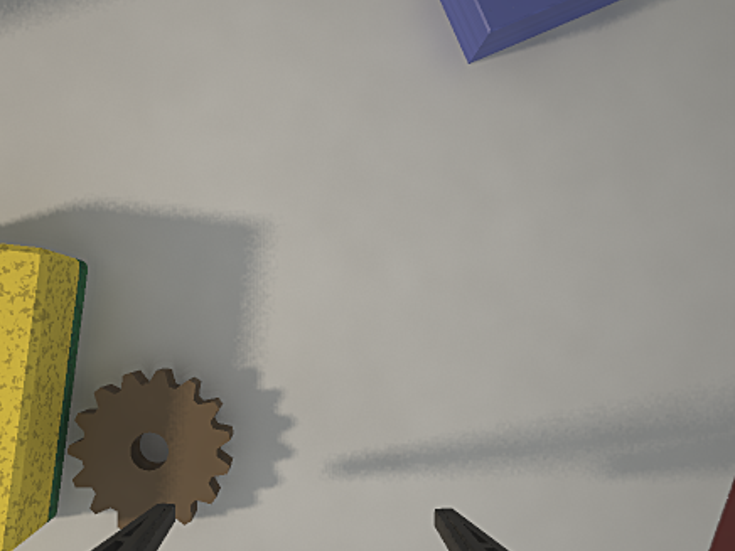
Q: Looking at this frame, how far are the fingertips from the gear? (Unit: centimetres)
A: The Euclidean distance from the gripper fingertips to the gear is 6.3 centimetres.
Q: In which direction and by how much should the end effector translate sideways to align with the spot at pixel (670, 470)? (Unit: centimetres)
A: In the left-right direction, the spot at pixel (670, 470) is displaced from the claw by 13.0 centimetres to the right.
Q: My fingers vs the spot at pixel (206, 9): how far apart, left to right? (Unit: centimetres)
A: Seen from the wrist camera, the spot at pixel (206, 9) is offset from the fingertips by 3.6 centimetres to the left.
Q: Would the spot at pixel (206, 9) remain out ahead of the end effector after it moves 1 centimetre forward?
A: Yes.
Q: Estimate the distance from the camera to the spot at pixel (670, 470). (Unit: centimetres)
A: The spot at pixel (670, 470) sits 18.5 centimetres from the camera.
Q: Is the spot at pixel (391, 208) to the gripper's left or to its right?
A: To center on the spot at pixel (391, 208), the arm must translate right.
